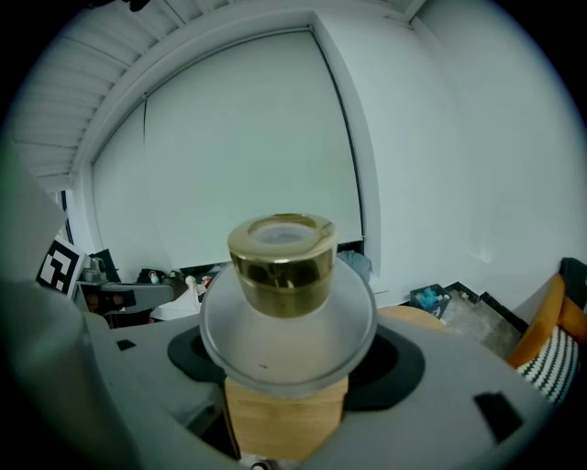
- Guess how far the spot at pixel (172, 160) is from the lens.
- 83.0 centimetres
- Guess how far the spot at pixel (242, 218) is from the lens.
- 94.4 centimetres
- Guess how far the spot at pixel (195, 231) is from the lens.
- 99.1 centimetres
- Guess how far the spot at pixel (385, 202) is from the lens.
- 66.9 centimetres
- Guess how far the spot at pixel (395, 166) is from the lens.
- 61.2 centimetres
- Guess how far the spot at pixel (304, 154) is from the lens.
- 81.4 centimetres
